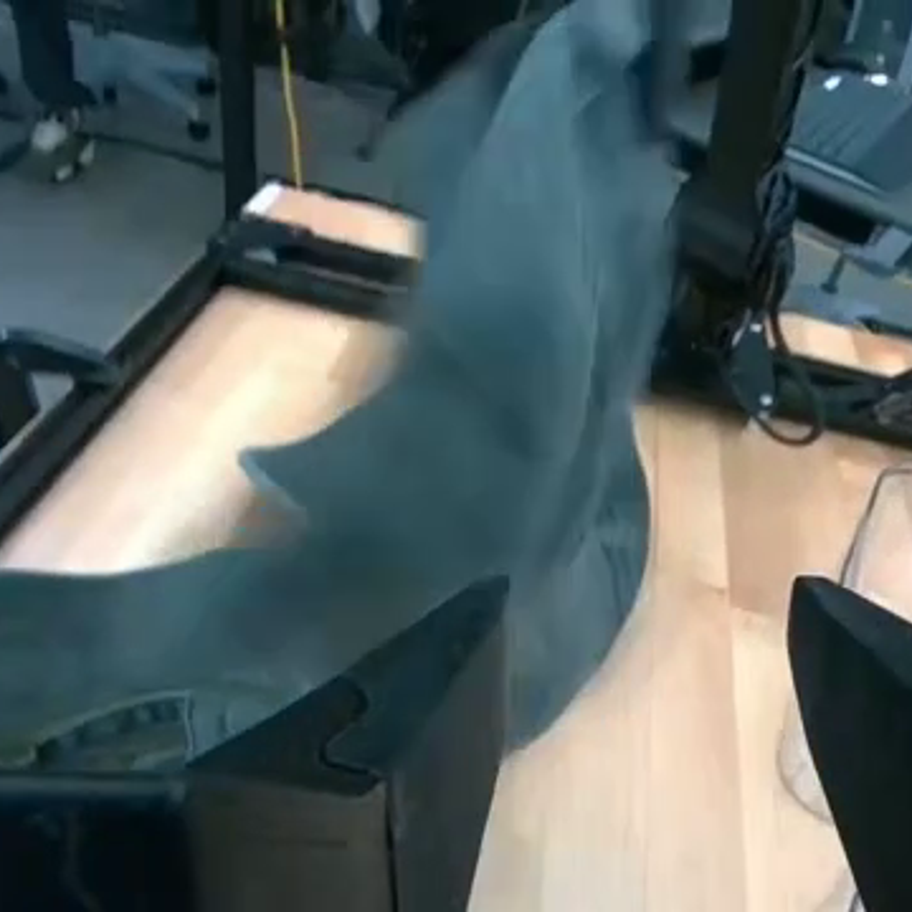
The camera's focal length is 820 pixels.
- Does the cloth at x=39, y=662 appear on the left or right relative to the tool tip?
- Left.
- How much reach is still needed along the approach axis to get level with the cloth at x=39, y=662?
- 20.0 centimetres ahead.
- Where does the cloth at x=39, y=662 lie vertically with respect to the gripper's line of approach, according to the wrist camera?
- Jog 14.3 centimetres down.
